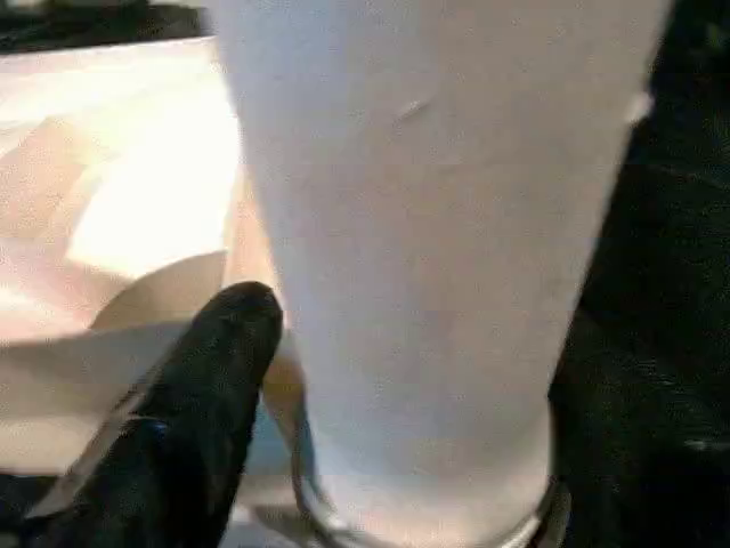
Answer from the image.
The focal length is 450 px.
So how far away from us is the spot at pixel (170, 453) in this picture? approximately 2.5 inches
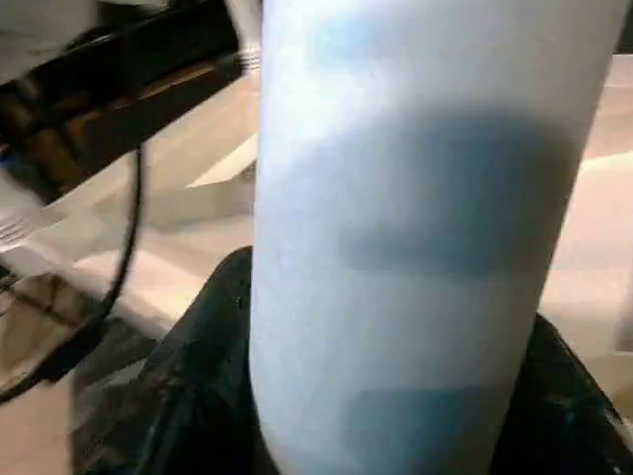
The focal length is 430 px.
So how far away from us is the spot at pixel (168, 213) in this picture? approximately 14.6 inches
